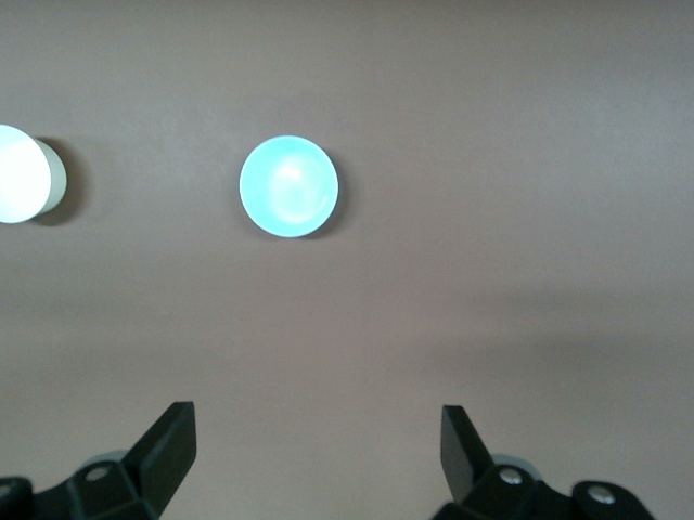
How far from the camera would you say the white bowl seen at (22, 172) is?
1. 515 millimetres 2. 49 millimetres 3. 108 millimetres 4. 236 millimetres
1.

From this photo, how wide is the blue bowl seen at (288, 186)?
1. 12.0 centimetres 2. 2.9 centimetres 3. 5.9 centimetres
1.

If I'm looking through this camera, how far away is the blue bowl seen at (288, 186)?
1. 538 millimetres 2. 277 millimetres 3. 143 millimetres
1.

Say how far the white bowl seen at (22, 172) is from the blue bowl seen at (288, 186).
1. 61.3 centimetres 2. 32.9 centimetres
2.

